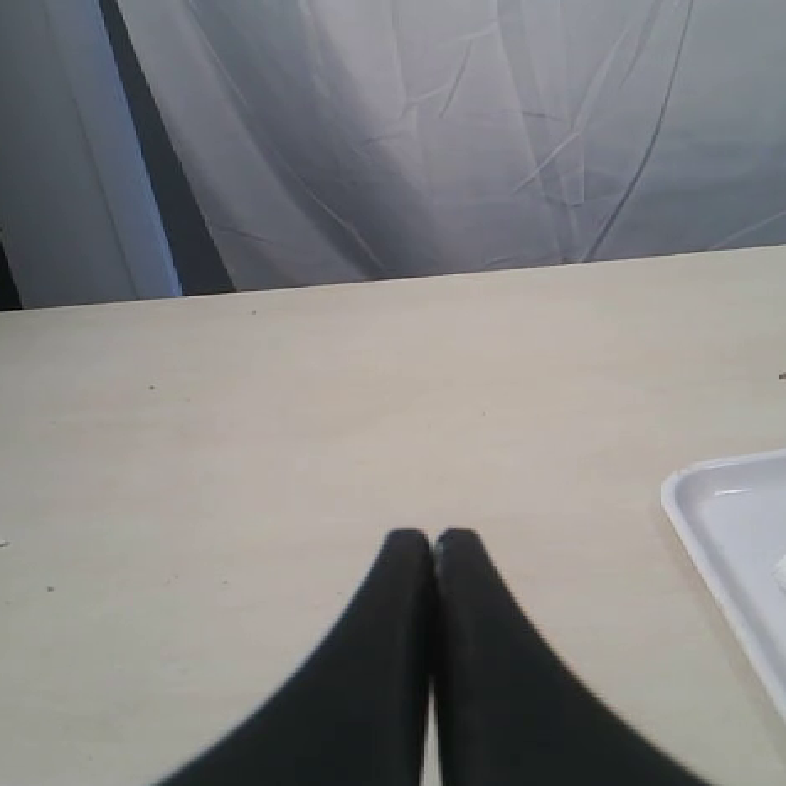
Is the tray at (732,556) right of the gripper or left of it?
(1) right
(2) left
1
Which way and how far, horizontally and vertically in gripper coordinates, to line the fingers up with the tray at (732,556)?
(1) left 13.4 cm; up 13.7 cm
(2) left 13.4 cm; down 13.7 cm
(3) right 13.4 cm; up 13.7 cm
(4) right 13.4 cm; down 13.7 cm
4
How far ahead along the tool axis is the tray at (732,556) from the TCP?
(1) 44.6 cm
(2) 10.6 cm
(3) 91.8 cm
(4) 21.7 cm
4
